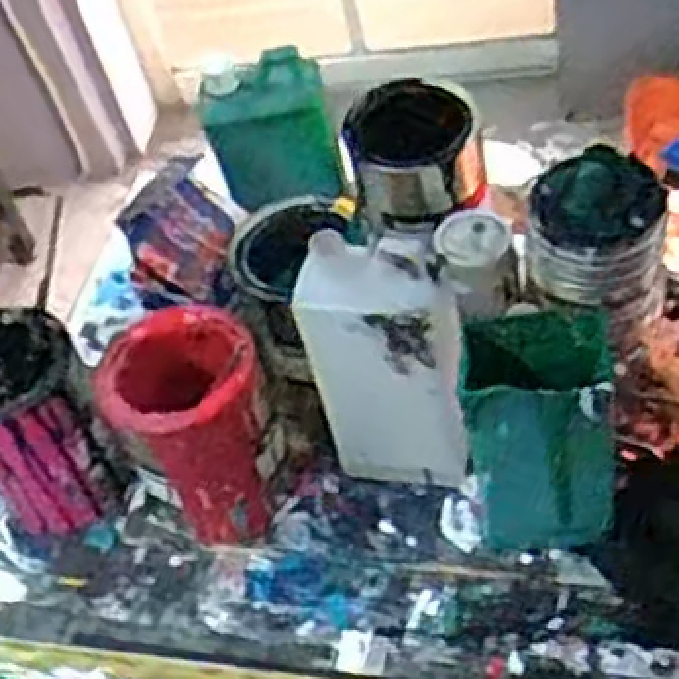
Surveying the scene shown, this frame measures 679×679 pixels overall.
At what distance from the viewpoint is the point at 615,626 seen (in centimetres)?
80.8

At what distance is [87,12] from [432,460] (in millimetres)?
1950

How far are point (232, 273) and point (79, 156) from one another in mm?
1850

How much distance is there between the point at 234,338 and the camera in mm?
882

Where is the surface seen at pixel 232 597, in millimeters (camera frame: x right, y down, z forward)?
(-80, 193, 885)

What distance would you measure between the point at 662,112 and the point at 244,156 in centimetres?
173.9

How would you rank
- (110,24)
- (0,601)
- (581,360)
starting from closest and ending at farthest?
(581,360), (0,601), (110,24)

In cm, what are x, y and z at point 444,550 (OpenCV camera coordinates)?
(7.7, 15.6, 86.4)

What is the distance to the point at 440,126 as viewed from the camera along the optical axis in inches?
37.92

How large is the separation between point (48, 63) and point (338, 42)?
656 millimetres

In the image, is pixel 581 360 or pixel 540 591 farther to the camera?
pixel 540 591

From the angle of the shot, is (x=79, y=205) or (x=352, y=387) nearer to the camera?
(x=352, y=387)

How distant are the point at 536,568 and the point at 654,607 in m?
0.089

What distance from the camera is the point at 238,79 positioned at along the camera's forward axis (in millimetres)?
937

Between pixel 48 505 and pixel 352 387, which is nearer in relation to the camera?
pixel 352 387

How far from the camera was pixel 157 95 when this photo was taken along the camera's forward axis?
9.132ft

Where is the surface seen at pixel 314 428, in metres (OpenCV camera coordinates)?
(-0.019, 0.069, 0.911)

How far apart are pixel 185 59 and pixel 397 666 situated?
215.7 centimetres

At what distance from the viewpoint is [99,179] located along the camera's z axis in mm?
2708

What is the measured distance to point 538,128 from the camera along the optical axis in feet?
8.457

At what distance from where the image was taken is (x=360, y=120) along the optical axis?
37.11 inches

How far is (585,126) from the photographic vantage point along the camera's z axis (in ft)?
8.446

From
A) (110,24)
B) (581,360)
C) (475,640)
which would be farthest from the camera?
(110,24)
